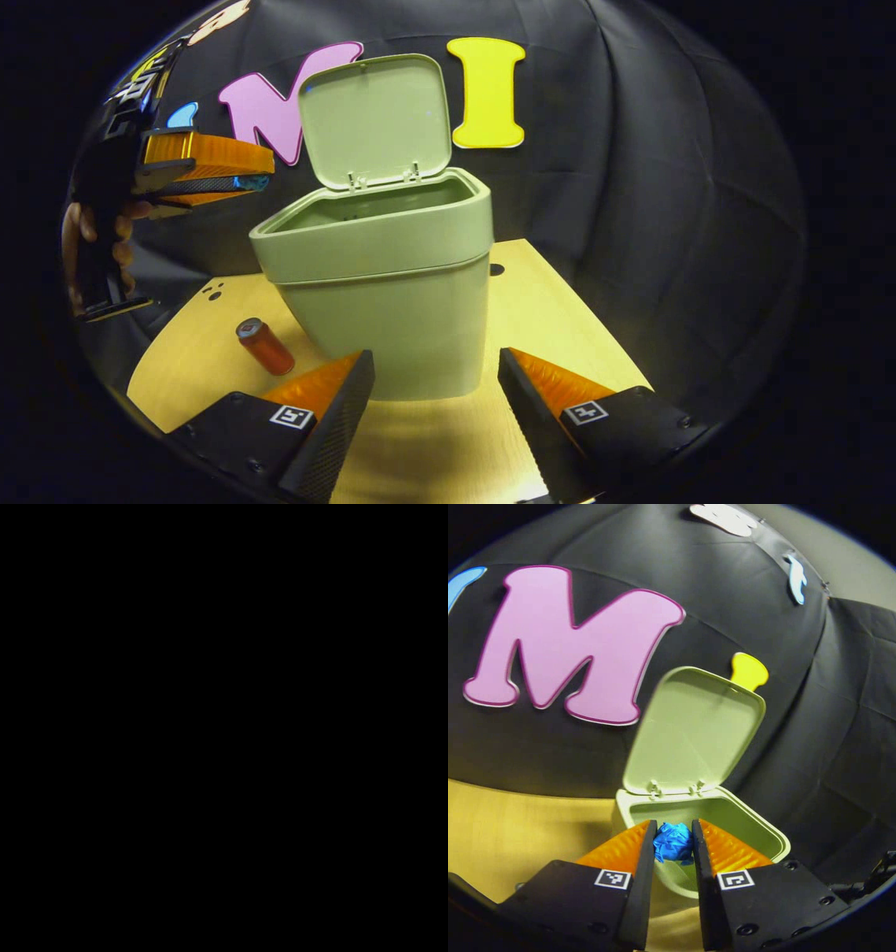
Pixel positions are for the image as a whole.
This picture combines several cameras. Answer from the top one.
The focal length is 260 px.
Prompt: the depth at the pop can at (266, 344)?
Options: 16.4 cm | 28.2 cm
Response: 28.2 cm

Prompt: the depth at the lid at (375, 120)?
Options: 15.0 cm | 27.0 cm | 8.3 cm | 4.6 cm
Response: 27.0 cm

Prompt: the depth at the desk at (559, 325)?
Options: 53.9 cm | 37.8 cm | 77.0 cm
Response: 37.8 cm

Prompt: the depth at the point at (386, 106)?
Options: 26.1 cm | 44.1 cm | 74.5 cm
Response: 26.1 cm

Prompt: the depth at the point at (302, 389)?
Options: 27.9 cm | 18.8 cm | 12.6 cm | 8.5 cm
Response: 8.5 cm

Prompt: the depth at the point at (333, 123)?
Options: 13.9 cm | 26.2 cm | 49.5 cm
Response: 26.2 cm

